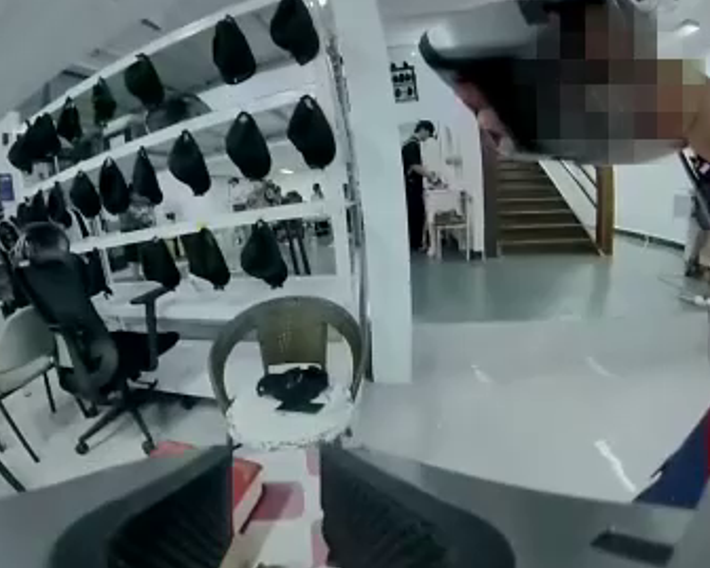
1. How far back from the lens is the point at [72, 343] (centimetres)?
100.6 centimetres
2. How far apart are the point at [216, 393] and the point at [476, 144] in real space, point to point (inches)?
136.3 inches
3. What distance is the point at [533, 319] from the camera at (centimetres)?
177.4 centimetres
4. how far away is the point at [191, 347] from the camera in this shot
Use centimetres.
192.1 centimetres
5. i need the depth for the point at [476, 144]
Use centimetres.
329.0 centimetres
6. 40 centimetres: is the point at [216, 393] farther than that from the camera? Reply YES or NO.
YES
